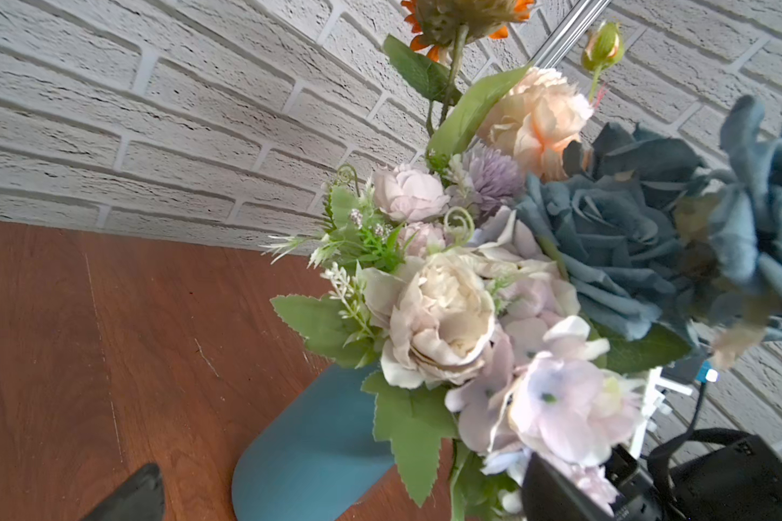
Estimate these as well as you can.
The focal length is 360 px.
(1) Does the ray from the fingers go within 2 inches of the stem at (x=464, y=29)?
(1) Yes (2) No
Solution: (2) No
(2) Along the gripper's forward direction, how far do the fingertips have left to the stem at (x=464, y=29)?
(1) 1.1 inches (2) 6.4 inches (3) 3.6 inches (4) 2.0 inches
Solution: (2) 6.4 inches
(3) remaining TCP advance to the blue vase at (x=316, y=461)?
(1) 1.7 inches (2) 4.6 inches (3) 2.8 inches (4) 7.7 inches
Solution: (2) 4.6 inches
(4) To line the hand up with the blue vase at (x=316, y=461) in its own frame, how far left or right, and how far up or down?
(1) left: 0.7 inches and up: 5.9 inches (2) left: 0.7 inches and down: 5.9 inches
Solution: (2) left: 0.7 inches and down: 5.9 inches
